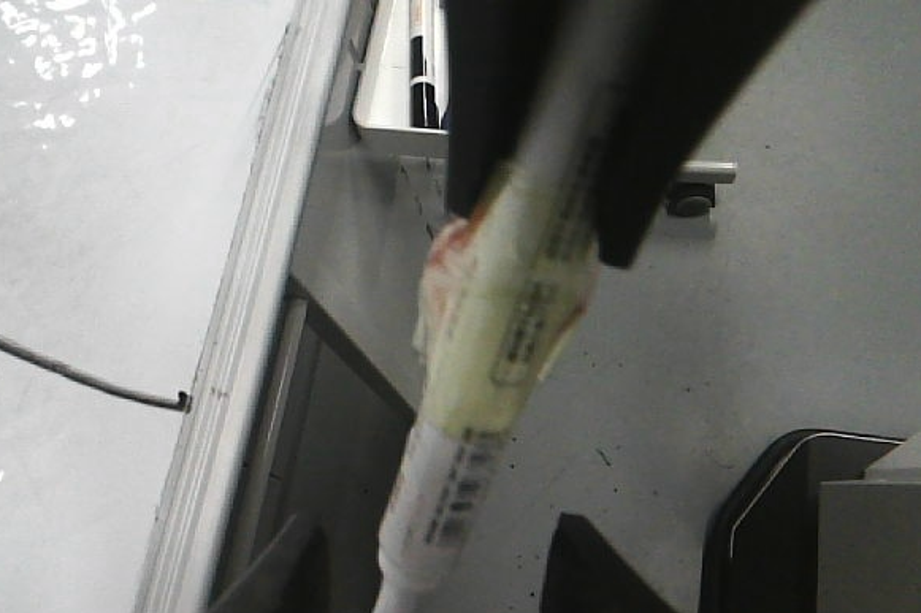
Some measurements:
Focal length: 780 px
What vertical offset, in the gripper frame, lies between the white pen tray at [381, 106] and the gripper's approach axis? Round it. Answer: up 4 centimeters
Right or left: which way to slide the gripper toward the white pen tray at [381, 106]? Answer: left
how far in front of the tool tip is the white pen tray at [381, 106], along the approach
Round it. Answer: 37 centimeters
